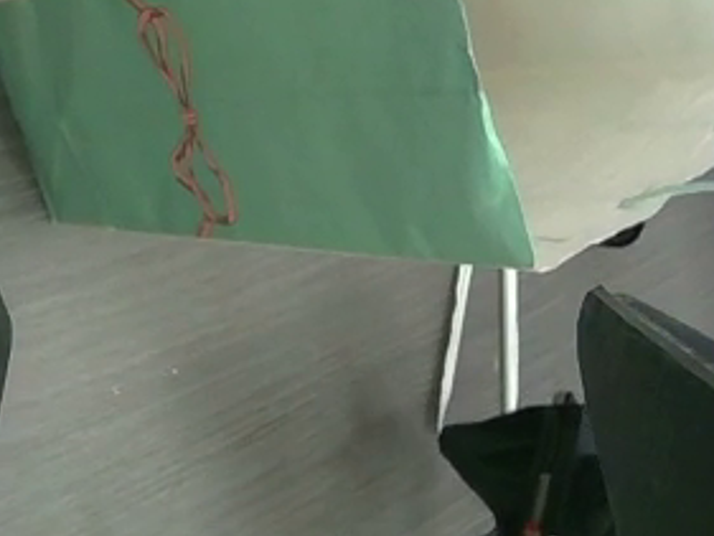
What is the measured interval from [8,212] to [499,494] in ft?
0.937

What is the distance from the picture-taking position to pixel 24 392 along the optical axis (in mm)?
450

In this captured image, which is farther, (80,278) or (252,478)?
(252,478)

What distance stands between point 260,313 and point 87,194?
146mm

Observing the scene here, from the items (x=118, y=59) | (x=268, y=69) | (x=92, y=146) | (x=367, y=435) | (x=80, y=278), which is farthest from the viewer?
(x=367, y=435)

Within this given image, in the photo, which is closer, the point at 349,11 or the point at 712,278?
the point at 349,11

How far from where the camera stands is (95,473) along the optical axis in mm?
473

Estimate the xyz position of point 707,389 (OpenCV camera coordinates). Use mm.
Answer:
(36, 12, 105)

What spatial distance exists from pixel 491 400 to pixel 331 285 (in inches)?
6.15

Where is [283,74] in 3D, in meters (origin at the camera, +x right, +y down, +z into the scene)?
(-0.023, -0.061, 0.311)

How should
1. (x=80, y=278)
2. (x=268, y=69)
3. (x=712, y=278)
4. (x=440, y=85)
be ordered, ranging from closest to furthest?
(x=440, y=85)
(x=268, y=69)
(x=80, y=278)
(x=712, y=278)

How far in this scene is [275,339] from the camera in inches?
21.68

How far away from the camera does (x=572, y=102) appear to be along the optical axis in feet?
1.461

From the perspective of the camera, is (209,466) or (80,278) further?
(209,466)

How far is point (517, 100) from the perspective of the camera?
0.473 metres

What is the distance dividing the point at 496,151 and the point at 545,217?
72 mm

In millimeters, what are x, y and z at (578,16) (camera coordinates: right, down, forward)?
(102, -117, 459)

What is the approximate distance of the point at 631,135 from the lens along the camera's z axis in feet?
1.293

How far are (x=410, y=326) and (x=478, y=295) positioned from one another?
69 mm

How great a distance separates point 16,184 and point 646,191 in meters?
0.279

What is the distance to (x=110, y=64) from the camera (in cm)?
37.3

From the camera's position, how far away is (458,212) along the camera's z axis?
0.948ft

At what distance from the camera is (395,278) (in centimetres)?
61.8
